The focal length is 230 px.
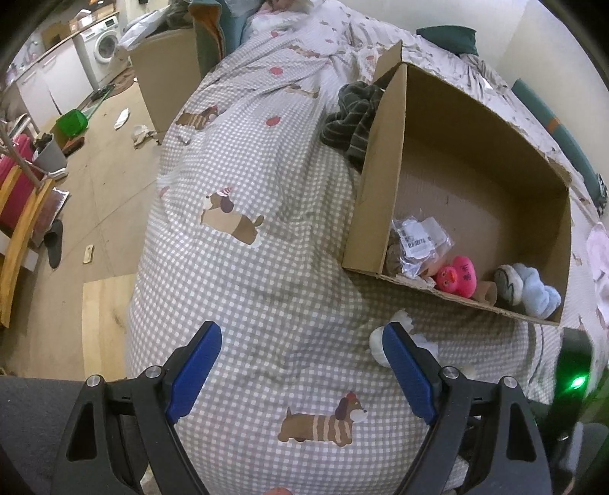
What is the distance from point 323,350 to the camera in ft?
0.597

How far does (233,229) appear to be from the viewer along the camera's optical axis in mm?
212

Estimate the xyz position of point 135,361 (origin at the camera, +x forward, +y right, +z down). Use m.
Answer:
(0.160, -0.153, 0.094)

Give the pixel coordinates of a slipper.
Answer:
(55, 243)

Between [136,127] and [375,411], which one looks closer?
[375,411]

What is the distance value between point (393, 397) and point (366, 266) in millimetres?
130

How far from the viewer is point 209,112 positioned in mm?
301

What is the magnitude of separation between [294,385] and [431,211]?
0.227m

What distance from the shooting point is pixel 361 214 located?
0.194m

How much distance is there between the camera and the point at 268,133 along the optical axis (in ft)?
0.875

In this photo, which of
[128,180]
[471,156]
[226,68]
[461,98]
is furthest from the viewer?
[128,180]

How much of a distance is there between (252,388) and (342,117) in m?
0.317

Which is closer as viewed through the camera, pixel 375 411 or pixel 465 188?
pixel 375 411

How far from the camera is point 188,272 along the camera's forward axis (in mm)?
196

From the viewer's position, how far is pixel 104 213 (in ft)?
2.510

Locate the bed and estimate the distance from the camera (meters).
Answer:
[267, 170], 0.243 meters

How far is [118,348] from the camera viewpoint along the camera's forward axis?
1.450 feet

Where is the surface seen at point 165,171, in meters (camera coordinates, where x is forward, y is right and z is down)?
(0.313, -0.220, -0.141)

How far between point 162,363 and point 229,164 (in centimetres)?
21.9
